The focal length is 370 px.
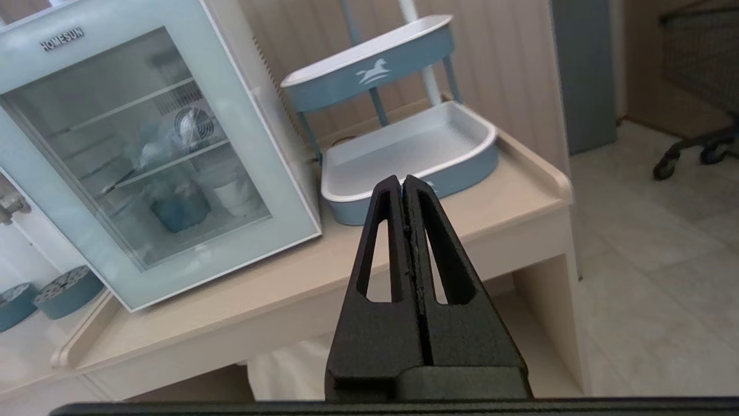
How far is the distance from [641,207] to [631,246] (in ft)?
0.931

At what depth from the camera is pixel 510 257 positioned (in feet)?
1.911

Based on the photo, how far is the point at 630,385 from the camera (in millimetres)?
1162

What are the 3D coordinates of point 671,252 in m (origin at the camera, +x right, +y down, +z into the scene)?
(1.214, 0.183, 1.512)

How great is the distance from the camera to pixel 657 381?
1.151m

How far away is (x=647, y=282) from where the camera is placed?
4.706ft

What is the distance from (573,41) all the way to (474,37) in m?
1.318

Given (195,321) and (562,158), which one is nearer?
(195,321)

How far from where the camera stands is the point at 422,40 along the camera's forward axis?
65.2 cm

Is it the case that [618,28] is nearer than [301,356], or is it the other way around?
[301,356]

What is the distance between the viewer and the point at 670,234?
1584mm

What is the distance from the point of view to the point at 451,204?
0.629 metres

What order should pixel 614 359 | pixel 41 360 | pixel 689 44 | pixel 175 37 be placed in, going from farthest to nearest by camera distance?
pixel 689 44, pixel 614 359, pixel 41 360, pixel 175 37

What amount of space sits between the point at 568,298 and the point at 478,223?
25.5 cm

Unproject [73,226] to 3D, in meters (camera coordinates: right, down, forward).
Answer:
(-0.480, 0.032, 0.596)

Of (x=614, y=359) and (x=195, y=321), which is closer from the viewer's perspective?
(x=195, y=321)

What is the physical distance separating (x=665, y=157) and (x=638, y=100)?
594mm

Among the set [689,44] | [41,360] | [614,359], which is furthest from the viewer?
[689,44]

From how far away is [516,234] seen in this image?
563mm

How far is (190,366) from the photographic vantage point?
0.632 m

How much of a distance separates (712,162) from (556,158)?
1.202 meters

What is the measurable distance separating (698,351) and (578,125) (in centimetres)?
151.0

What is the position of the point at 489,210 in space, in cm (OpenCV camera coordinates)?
(18.0, 0.5, 57.7)
